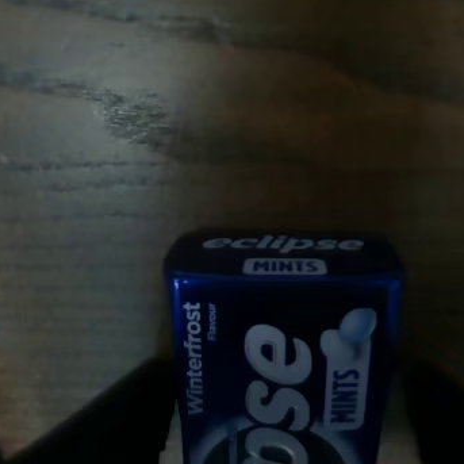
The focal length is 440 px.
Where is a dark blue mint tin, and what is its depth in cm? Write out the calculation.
Location: (286, 296)
Opposite edges: (176, 346), (392, 346)
Size in pixels = 392 - 176 = 216 px
Real size ≈ 3.4 cm
Distance = focal length * real size / size in pixels = 440 * 3.4 / 216 = 6.9 cm
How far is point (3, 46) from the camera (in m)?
0.080
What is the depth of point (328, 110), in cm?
8.3
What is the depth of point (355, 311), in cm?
6.8
